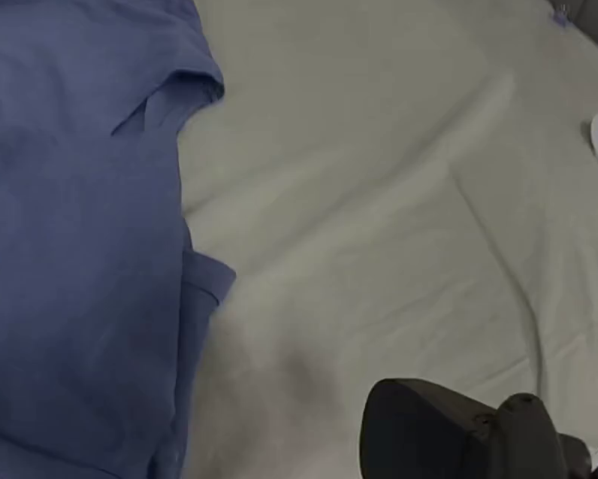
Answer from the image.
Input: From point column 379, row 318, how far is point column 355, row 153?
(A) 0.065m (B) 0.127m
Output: B
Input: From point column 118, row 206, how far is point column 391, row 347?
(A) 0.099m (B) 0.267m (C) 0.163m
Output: C
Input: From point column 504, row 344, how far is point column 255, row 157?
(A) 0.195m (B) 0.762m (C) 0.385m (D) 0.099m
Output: A
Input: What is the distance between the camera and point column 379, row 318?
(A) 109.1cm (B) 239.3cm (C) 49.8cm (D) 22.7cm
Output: D
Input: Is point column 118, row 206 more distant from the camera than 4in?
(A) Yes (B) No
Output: A
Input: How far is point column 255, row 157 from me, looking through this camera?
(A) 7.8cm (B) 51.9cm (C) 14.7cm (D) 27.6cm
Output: D
